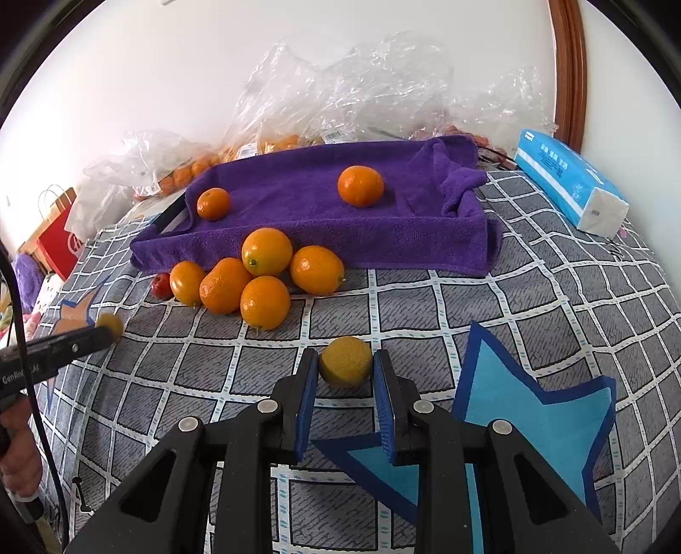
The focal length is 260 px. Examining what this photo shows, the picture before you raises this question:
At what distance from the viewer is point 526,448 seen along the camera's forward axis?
0.167 ft

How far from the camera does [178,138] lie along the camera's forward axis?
35.8 cm

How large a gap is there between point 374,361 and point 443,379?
41mm

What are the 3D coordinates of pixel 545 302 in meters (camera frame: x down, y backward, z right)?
(0.008, -0.133, 0.129)

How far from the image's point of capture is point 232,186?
0.329 metres

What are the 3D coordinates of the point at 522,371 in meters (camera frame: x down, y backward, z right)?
(0.044, -0.114, 0.095)

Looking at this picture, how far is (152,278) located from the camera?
21.4 cm

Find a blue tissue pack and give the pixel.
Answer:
(566, 179)

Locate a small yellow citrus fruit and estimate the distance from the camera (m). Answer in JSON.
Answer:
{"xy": [346, 360], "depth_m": 0.112}

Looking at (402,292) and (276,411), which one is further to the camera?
(402,292)

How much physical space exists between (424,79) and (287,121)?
0.790 feet

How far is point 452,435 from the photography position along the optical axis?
0.061 meters

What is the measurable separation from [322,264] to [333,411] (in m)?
0.087

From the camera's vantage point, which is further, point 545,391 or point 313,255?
point 313,255

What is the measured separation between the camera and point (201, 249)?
0.629 feet

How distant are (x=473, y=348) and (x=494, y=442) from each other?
3.18 inches

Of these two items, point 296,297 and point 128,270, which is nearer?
point 296,297

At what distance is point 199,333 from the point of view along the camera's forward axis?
161 mm

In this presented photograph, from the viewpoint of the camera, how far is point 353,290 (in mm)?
175

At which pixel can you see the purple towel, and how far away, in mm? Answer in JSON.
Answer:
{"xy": [298, 205], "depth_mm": 262}
